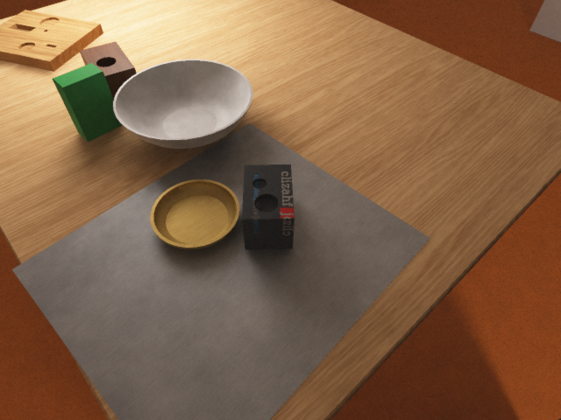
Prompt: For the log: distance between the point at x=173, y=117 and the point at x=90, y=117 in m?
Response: about 0.11 metres

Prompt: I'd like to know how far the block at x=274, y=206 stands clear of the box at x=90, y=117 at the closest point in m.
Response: about 0.22 metres

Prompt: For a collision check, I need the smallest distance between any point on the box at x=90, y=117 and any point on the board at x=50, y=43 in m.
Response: about 0.17 metres

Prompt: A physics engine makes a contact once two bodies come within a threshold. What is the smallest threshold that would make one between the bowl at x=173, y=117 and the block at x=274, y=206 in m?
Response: about 0.07 metres

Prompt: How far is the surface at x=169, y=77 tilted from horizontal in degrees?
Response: about 56 deg

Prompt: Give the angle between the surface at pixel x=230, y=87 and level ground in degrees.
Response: about 52 deg

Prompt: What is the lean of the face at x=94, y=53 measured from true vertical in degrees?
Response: about 90 deg

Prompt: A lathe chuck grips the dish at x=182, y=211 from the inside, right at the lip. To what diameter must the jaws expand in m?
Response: about 0.09 metres

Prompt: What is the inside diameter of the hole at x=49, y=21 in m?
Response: about 0.03 metres

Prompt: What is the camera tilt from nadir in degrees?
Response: about 40 deg

